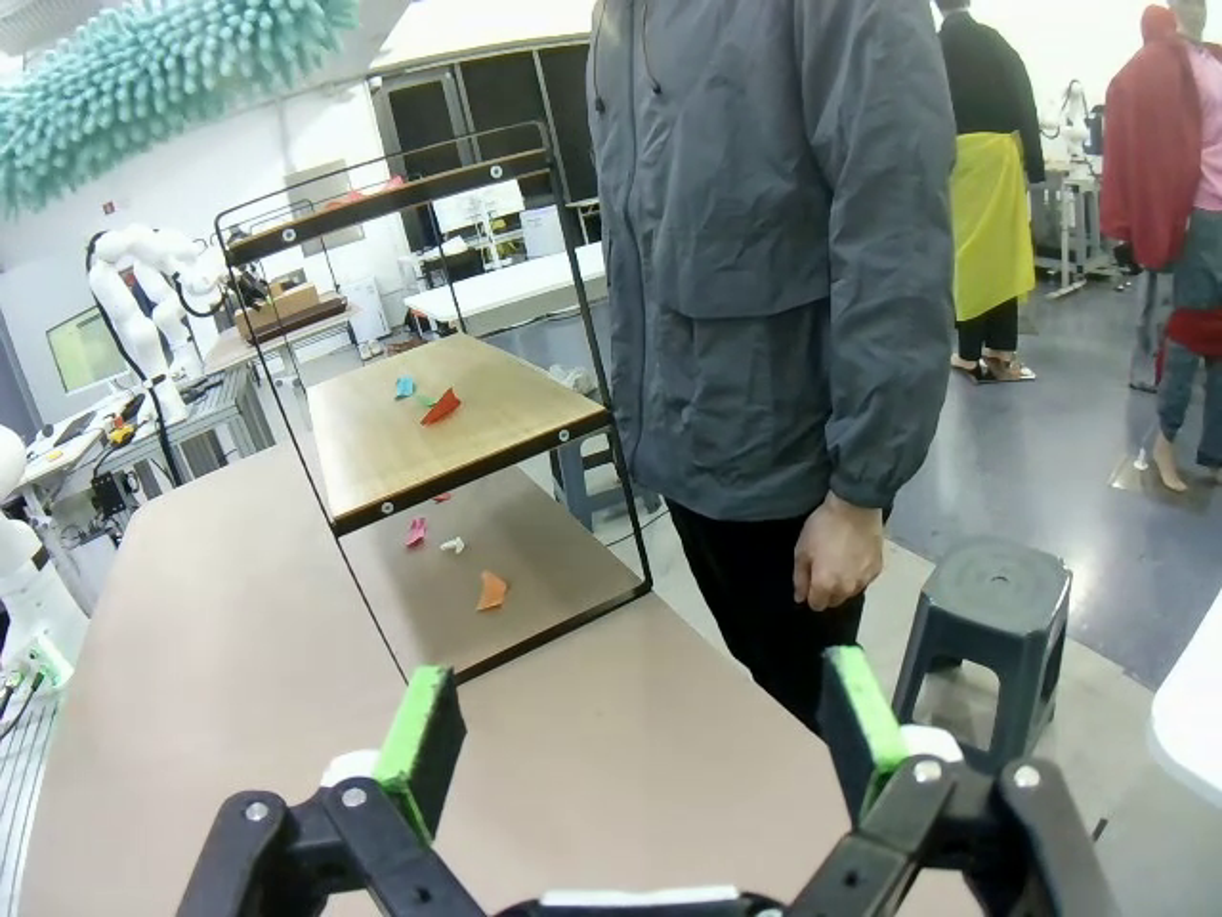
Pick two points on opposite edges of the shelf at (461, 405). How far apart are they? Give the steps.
True size ≈ 20.4 cm
Opposite edges: (319, 457), (549, 374)
Size in pixels = √((549 - 319)² + (457 - 374)²) = 245 px
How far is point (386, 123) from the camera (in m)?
5.518
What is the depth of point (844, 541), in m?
0.522
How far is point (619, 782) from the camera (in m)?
0.388
